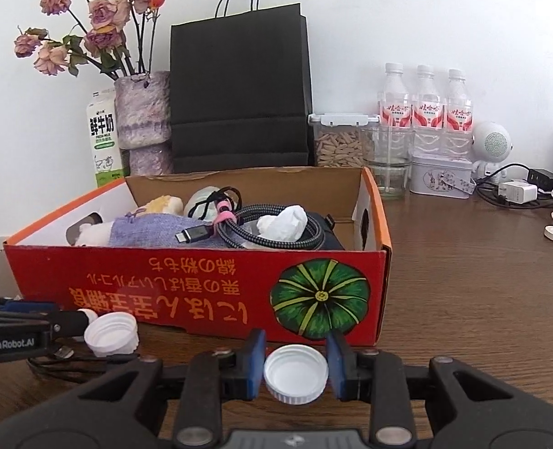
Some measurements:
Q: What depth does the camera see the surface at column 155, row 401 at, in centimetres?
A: 7.4 centimetres
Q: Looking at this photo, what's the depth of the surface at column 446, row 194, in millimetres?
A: 517 millimetres
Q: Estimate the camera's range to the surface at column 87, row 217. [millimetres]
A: 365 millimetres
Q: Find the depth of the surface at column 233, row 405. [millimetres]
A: 170 millimetres
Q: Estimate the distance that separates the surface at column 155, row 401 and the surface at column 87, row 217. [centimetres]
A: 35.7 centimetres
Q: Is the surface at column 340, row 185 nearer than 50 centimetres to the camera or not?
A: yes
